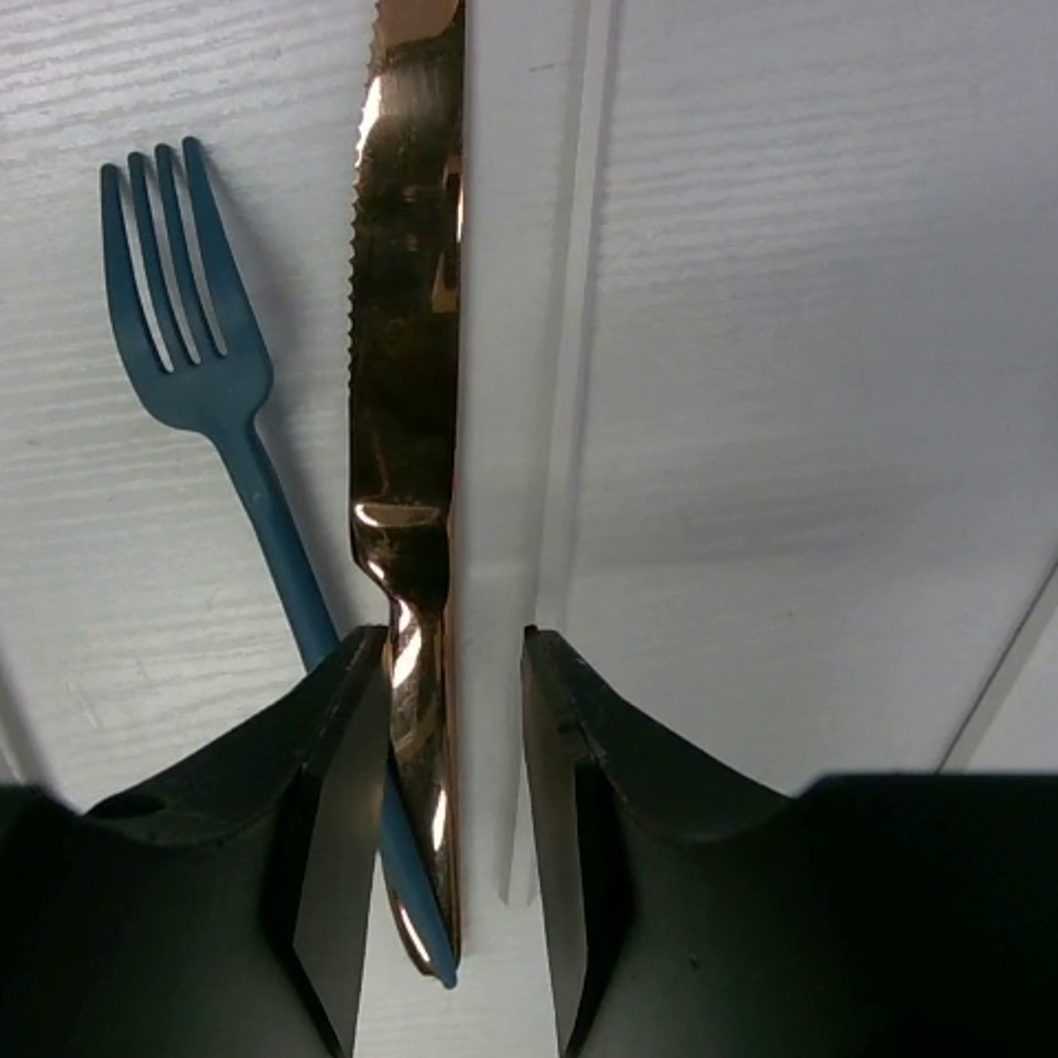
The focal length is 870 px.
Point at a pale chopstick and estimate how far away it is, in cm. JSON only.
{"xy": [569, 375], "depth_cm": 15.5}
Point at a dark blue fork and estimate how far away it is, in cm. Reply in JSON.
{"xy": [210, 373], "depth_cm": 14.1}
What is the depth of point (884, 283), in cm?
15.0
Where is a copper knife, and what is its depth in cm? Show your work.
Position in the image: (408, 397)
Endpoints: (348, 492), (452, 492)
Size in the image = 452 − 348 = 104 px
Physical size ≈ 1.9 cm
Distance from the camera = focal length × physical size / size in the image = 870 × 1.9 / 104 = 15.9 cm
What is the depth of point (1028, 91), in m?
0.139
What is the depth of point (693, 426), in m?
0.158
